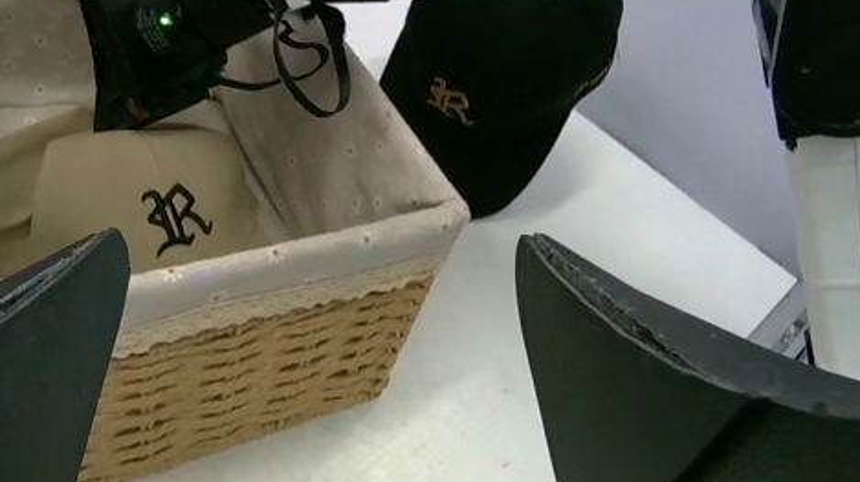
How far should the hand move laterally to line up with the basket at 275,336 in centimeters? left 3.4 cm
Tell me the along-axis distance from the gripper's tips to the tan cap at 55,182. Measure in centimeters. about 18.8 cm
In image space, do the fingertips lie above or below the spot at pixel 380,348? above
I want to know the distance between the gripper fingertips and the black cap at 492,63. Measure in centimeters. about 43.5 cm
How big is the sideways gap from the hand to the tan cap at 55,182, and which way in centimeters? left 17.9 cm
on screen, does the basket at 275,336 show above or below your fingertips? below
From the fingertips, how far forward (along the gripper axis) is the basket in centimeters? about 8.7 cm
